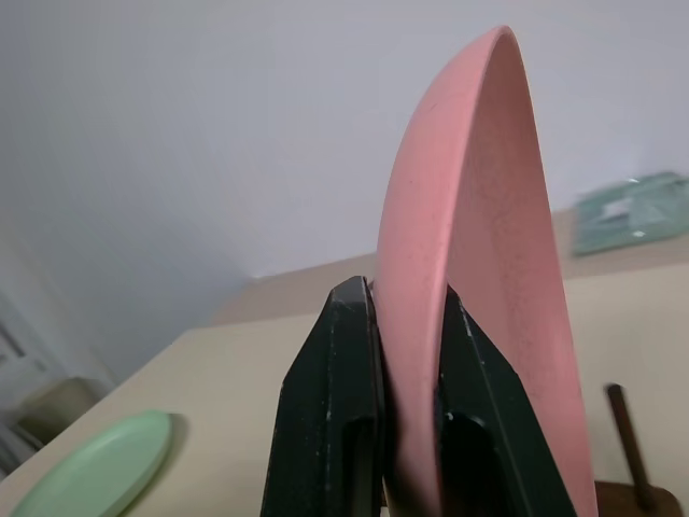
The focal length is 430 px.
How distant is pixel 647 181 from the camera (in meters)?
0.498

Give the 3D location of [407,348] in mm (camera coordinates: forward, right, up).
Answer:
(62, 10, -13)

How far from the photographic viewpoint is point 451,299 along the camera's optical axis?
0.071 m

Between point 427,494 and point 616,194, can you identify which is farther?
point 616,194

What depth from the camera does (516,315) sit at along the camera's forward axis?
0.593 ft

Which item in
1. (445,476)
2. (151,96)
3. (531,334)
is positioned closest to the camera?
(445,476)

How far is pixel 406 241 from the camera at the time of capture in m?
0.066

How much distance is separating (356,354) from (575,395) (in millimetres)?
175

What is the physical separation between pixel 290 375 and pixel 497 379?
3.0 cm

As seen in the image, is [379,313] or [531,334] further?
[531,334]

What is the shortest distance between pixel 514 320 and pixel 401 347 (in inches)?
5.25

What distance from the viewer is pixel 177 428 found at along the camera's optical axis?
1.719 feet

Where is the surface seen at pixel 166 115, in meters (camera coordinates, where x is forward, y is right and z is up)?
(0.845, -0.344, 0.284)

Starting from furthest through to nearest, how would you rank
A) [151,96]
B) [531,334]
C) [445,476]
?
1. [151,96]
2. [531,334]
3. [445,476]

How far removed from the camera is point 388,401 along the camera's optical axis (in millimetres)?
64

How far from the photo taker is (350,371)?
61 mm

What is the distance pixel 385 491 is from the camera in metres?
0.065

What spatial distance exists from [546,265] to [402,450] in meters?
0.162

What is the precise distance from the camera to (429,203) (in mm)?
66

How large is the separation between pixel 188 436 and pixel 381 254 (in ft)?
1.655

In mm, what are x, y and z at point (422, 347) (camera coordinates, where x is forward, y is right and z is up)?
(61, 12, -13)
